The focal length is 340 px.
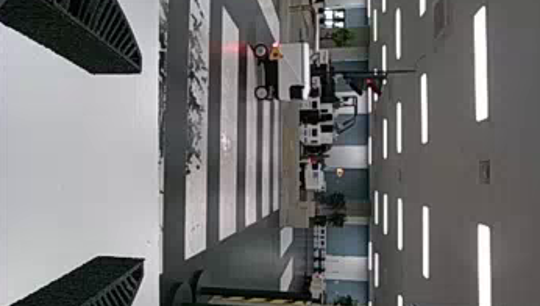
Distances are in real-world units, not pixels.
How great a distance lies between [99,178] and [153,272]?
212 millimetres

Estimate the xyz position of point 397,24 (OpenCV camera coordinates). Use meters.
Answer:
(3.186, -3.230, 8.583)

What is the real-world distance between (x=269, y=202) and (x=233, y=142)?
85.34 inches

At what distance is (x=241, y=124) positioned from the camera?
3.864m

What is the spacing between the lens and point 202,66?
2758 mm

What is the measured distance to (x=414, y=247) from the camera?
21.975 feet

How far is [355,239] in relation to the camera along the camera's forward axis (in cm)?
1246.4

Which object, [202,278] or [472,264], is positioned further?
[472,264]

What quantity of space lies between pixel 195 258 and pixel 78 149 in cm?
236.3

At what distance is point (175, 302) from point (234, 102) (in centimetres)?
212.1

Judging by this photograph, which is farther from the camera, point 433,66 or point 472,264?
point 433,66

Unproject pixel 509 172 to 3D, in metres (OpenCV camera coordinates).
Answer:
(2.264, 0.186, 3.183)

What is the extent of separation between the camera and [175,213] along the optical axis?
2.275 meters

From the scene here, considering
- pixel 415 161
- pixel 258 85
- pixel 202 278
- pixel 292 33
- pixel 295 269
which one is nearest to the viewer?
pixel 202 278

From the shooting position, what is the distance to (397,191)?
27.986ft

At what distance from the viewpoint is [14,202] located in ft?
1.073

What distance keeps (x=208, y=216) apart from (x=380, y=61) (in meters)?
9.816

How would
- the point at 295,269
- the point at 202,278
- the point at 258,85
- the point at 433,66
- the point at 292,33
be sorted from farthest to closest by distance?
the point at 295,269 → the point at 292,33 → the point at 433,66 → the point at 258,85 → the point at 202,278

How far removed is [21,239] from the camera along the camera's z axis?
33.2 cm

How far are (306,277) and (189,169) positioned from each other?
10.849 meters

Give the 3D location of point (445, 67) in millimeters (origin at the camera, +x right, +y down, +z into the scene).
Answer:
(2613, -1267, 5075)

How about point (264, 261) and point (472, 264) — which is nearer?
point (472, 264)

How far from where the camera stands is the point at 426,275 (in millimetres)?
5794
